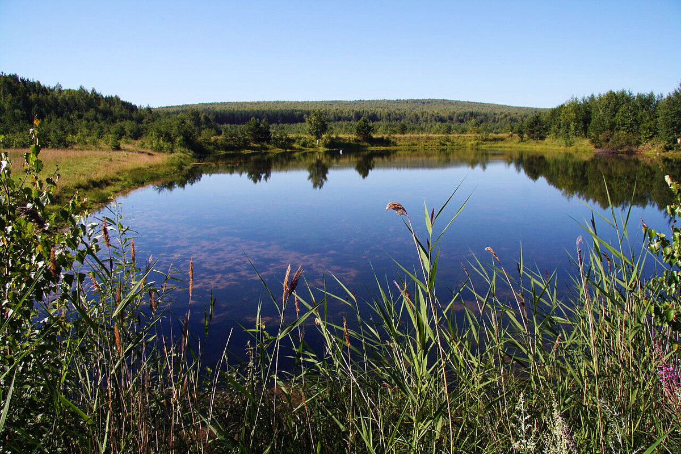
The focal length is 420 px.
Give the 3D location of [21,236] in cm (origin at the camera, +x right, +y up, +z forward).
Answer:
(-144, -4, 191)

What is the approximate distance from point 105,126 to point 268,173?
965 inches

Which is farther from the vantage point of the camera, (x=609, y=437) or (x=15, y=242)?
(x=15, y=242)

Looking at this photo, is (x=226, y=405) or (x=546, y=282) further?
(x=226, y=405)

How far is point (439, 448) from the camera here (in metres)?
1.78

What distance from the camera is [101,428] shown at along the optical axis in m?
1.67

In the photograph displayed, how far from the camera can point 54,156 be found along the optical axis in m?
20.2

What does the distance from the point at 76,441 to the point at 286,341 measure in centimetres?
303

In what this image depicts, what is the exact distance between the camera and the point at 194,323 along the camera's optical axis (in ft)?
17.8

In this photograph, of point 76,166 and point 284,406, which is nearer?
point 284,406

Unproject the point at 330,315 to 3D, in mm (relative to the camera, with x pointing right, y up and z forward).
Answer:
(-128, -1085, 5180)

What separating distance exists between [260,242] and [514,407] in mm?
8109

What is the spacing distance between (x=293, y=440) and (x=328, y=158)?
127 ft

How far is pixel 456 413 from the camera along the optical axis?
2113 mm

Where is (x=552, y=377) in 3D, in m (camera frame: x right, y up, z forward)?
(1.27, -0.90, 2.54)

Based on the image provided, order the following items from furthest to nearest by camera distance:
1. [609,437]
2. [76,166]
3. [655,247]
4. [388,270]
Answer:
[76,166]
[388,270]
[655,247]
[609,437]

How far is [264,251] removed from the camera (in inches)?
347

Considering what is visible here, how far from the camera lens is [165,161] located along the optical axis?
27.1 metres

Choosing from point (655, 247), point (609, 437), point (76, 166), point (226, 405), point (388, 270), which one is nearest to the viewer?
point (609, 437)

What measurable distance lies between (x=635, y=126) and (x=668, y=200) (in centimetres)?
2499

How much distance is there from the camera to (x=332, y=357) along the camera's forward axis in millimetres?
2180

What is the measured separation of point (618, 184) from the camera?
17.3 m

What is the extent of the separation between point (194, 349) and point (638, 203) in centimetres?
1499
